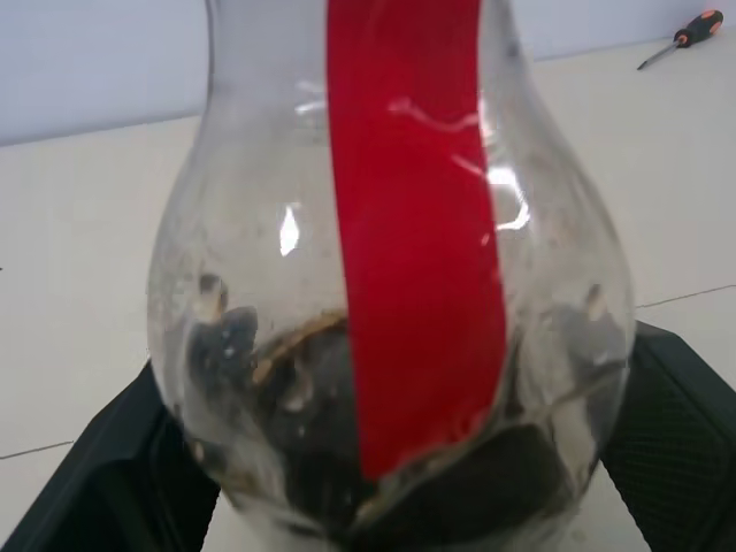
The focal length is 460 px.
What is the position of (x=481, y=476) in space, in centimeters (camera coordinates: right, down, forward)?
(1.4, 2.5, 5.6)

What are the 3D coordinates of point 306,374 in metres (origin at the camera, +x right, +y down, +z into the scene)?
(-0.010, 0.015, 0.069)

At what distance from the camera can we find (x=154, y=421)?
0.207 ft

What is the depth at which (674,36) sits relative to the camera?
0.579 meters

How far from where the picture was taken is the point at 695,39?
0.542m

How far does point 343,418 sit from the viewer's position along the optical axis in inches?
2.38

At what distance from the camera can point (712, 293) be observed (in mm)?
224

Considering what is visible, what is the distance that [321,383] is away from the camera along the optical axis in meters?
0.067

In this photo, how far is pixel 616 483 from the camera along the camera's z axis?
0.075m

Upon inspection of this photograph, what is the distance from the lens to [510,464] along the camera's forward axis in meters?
0.057

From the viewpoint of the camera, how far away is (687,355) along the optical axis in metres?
0.076
